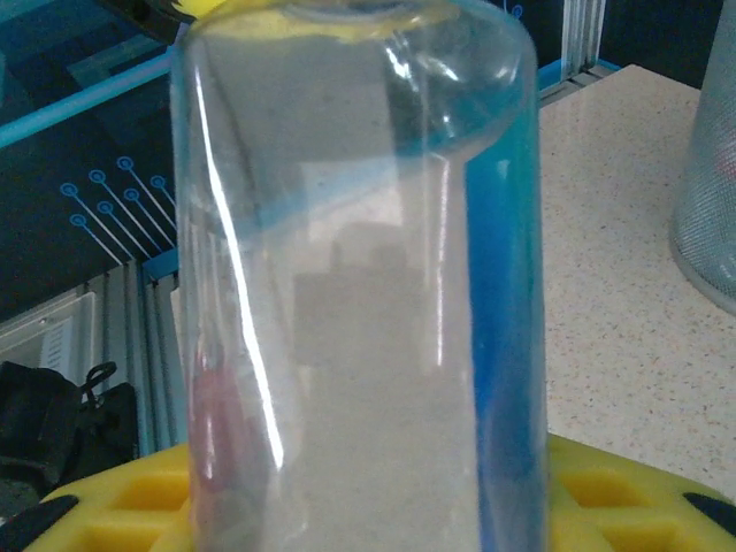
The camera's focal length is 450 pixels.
<question>How much extra depth does the point at column 622, row 221 have over the point at column 708, row 235?</question>
<answer>11.1cm</answer>
<question>How much extra depth does the point at column 708, row 161 have over the point at column 454, row 100?</question>
<answer>25.2cm</answer>
<question>How much extra depth does the point at column 551, row 216 have over the point at column 416, row 133?</question>
<answer>42.1cm</answer>
<question>For the log: distance between the point at column 622, row 221 and the point at column 708, row 235?</question>
<answer>11.4cm</answer>
<question>Say the depth of the point at column 680, row 276.</question>
<answer>39.9cm</answer>
<question>How far are the point at column 708, row 161 and the point at column 551, row 216 from each other?</question>
<answer>17.4cm</answer>
<question>Estimate, in the real 3D scene, the distance from the point at column 416, row 133 to the point at column 454, row 100.</question>
<answer>0.8cm</answer>
